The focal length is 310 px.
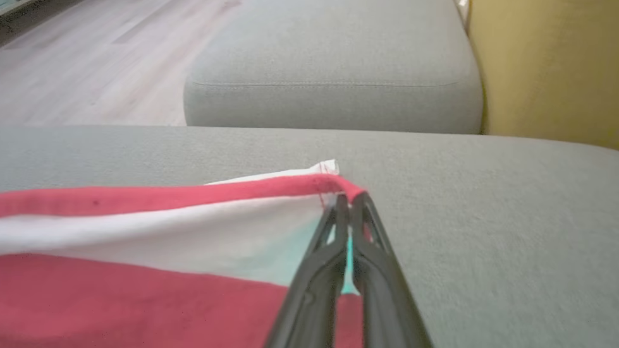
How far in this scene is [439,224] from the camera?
0.261m

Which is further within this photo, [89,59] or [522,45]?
[89,59]

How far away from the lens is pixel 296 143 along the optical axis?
37.9cm

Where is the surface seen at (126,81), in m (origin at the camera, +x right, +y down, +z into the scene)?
(-0.759, -0.386, 1.386)

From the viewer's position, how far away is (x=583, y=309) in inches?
7.78

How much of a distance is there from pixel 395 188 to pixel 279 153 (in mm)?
139

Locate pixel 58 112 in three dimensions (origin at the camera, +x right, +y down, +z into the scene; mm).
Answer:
(-960, -238, 1284)

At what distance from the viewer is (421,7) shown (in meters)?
0.663

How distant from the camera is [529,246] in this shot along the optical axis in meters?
0.236

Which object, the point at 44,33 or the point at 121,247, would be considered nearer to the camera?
the point at 121,247

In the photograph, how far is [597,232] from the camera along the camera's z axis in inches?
9.36

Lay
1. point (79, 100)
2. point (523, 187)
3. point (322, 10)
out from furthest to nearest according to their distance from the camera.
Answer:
point (79, 100)
point (322, 10)
point (523, 187)

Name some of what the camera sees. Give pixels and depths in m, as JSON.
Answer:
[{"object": "wooden floor", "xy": [98, 40], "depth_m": 1.773}]

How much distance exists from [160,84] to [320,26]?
0.939 meters

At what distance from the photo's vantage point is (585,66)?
353mm

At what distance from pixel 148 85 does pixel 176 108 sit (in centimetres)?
26.9

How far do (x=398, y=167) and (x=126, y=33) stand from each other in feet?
6.505

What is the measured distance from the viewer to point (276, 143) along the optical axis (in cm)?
38.3
